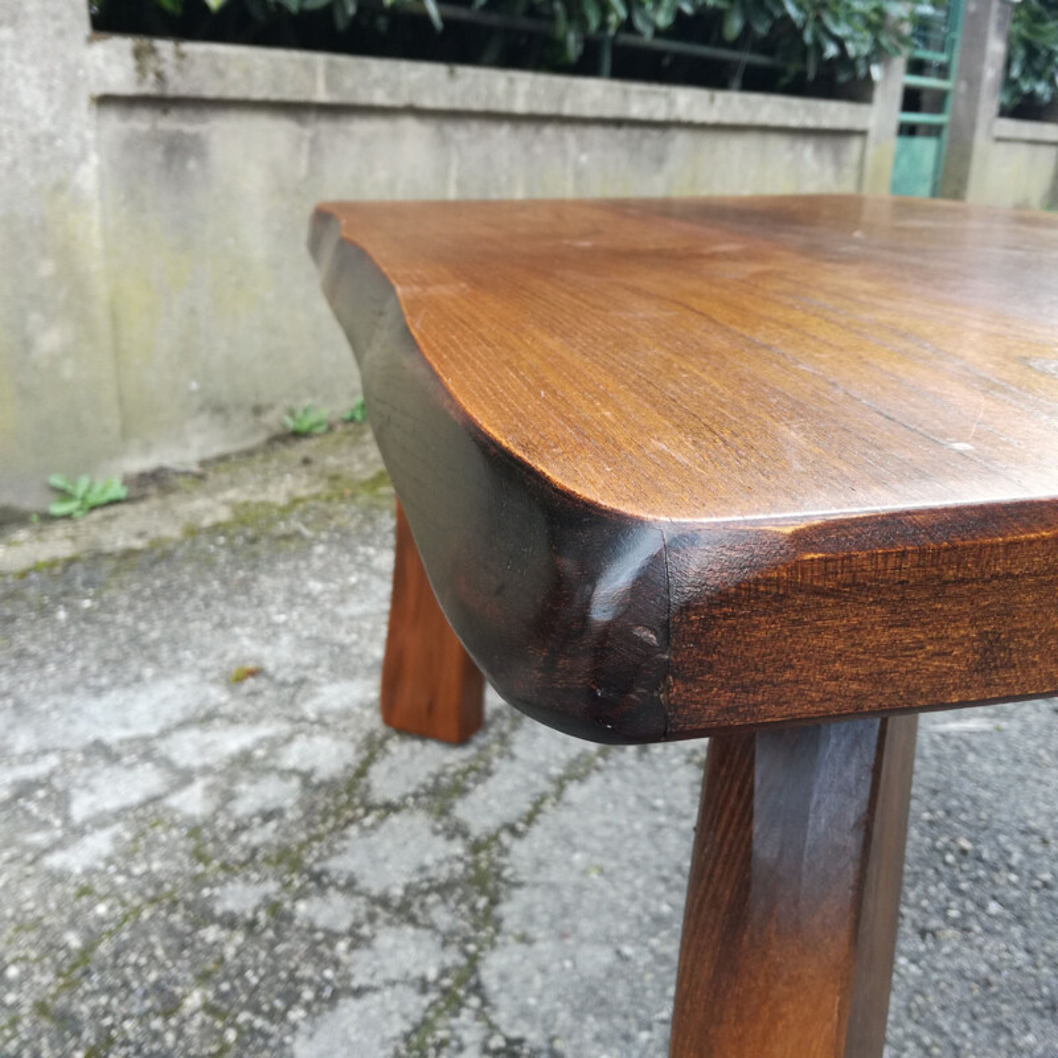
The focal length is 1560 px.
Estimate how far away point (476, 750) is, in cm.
171.0
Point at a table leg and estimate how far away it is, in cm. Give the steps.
Position in the image: (425, 659)
Opposite edges: (398, 503), (443, 741)
Size in pixels = sqrt((443 - 398)^2 + (741 - 503)^2) = 242 px
Physical size ≈ 26.4 cm
Depth = focal length * physical size / size in pixels = 1560 * 26.4 / 242 = 170.2 cm
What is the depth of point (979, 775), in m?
1.688
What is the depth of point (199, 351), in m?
2.329
